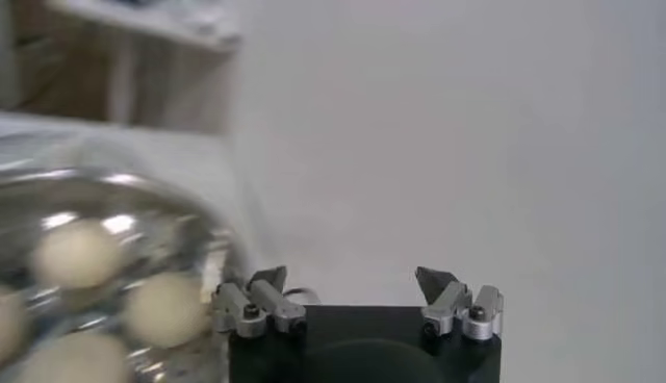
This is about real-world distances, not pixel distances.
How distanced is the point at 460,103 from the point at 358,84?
0.519 ft

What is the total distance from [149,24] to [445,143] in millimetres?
793

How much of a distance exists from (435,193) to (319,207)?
0.205 m

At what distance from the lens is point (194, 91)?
3.121 ft

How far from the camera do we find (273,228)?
628 mm

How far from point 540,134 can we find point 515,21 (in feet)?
0.342

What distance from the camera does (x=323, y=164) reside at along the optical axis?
516mm

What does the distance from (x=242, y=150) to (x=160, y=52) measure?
27.48 inches

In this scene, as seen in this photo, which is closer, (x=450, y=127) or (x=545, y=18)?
(x=545, y=18)

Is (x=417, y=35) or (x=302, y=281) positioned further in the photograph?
(x=302, y=281)

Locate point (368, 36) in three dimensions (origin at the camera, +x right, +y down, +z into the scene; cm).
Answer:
(4.2, -20.4, 44.3)

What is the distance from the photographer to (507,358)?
311 mm

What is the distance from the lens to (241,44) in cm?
73.8

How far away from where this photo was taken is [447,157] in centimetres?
35.4

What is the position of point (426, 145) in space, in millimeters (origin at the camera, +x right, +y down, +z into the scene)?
(98, -52, 374)

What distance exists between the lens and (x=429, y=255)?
0.371 metres

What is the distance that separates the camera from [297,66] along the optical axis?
0.574 metres

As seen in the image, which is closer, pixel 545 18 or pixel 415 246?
pixel 545 18

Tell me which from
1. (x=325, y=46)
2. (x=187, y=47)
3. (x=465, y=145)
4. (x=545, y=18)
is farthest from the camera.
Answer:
(x=187, y=47)

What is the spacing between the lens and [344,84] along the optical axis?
479 millimetres

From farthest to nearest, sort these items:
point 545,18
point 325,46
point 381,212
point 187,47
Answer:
point 187,47 → point 325,46 → point 381,212 → point 545,18

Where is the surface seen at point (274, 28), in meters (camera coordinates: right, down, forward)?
(-0.118, -0.309, 0.638)

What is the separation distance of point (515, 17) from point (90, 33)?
50.17 inches
